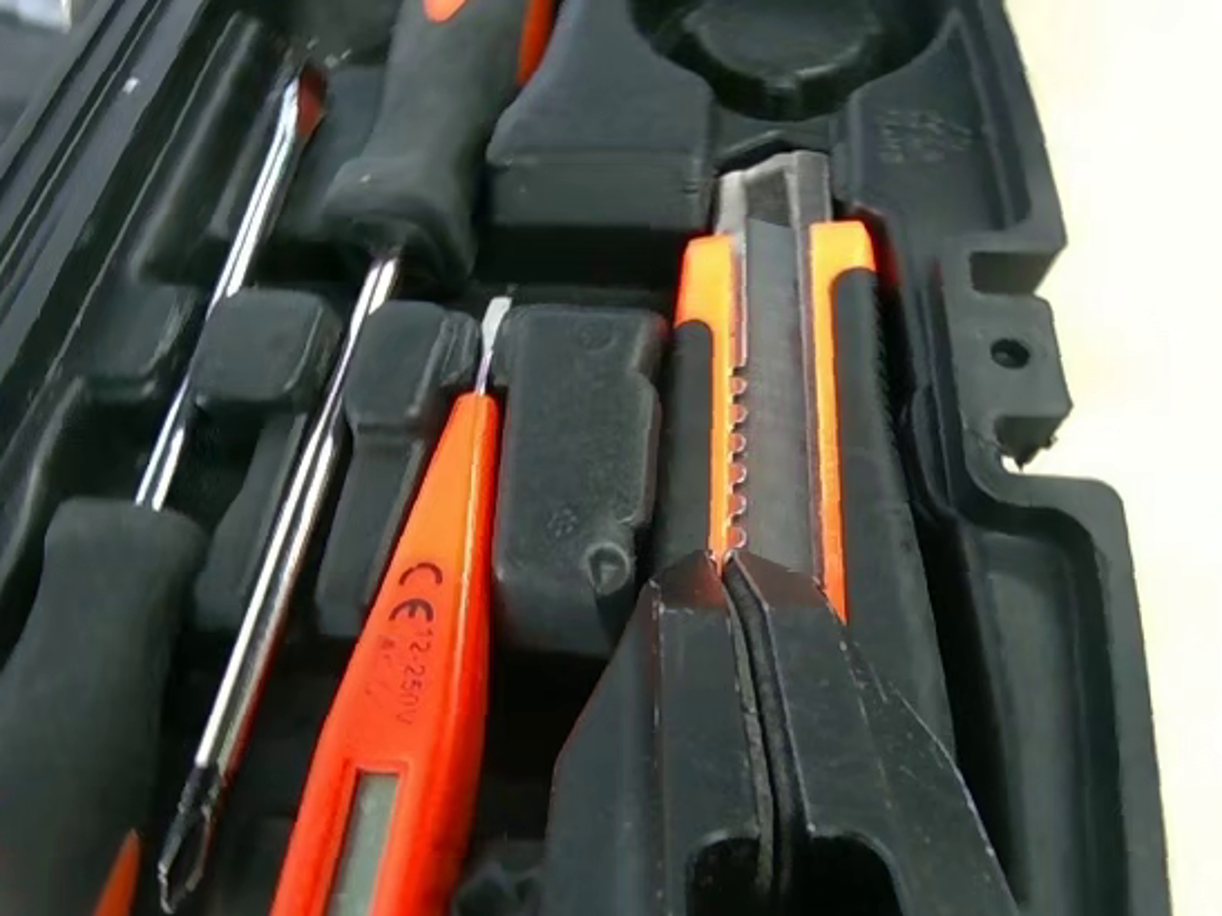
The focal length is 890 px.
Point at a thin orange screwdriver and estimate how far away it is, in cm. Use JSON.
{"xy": [394, 736], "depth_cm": 9.6}
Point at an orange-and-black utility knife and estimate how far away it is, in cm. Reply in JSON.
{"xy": [774, 378], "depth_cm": 11.8}
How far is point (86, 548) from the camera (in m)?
0.112
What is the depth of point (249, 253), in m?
0.141
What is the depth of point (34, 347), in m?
0.123
